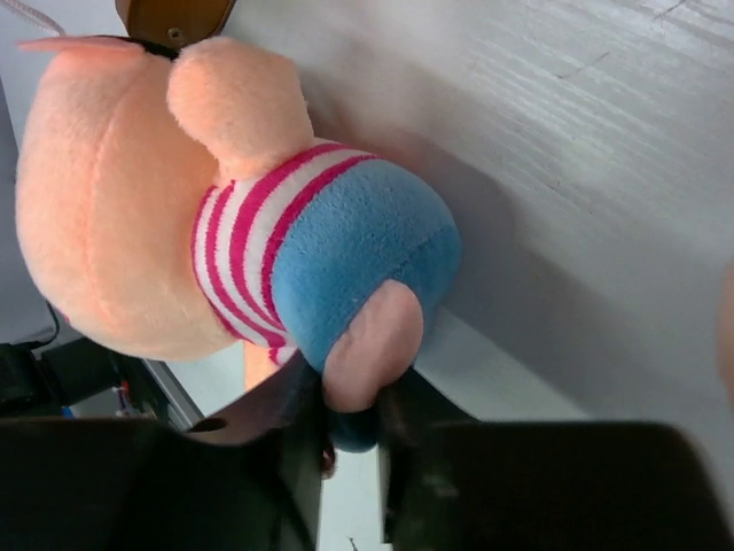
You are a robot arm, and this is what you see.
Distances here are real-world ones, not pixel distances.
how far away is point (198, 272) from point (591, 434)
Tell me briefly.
About 11.8 cm.
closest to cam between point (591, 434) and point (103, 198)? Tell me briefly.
The closer one is point (591, 434).
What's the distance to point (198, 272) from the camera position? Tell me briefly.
Somewhere near 13.1 cm.
